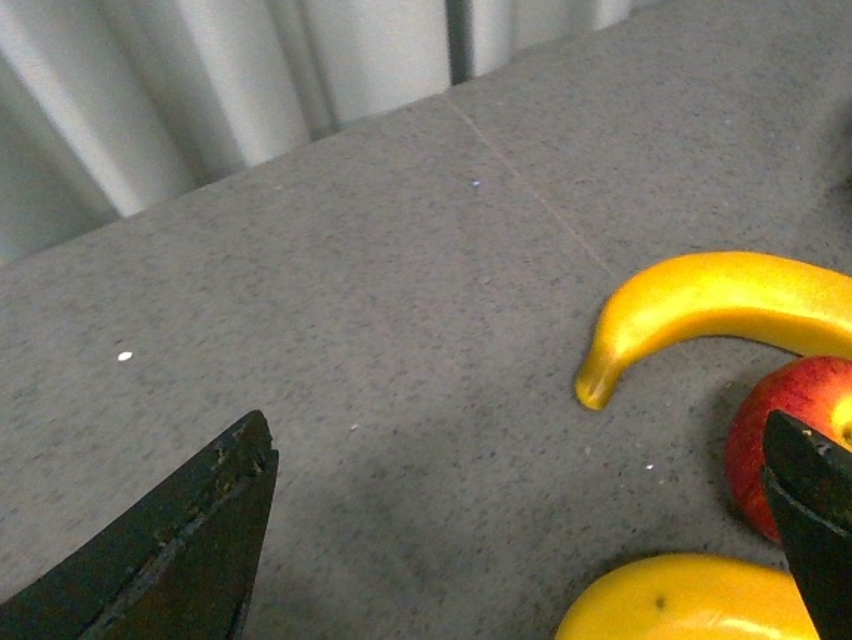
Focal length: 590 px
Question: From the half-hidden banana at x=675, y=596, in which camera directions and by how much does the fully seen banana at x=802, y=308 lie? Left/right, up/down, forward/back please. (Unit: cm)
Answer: Right by 8.2 cm, up by 9.6 cm, forward by 6.6 cm.

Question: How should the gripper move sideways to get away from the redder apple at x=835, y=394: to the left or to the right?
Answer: Left.

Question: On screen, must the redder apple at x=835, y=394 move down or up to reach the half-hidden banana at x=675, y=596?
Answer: Down.

